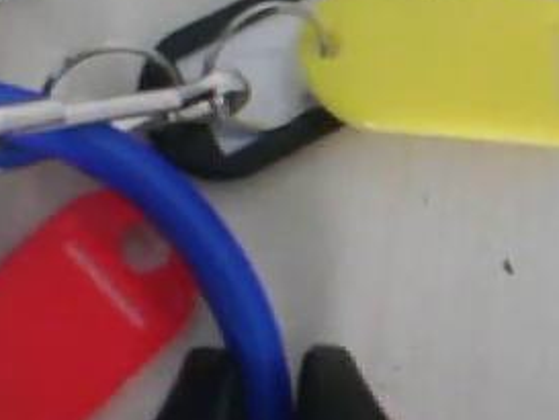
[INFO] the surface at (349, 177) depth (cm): 13.4
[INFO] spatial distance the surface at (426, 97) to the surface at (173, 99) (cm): 3.2
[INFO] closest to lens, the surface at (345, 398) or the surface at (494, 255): surface at (345, 398)
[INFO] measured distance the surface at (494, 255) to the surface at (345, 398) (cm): 4.1
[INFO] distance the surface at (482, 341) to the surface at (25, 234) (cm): 6.1
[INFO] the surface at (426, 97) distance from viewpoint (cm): 12.7
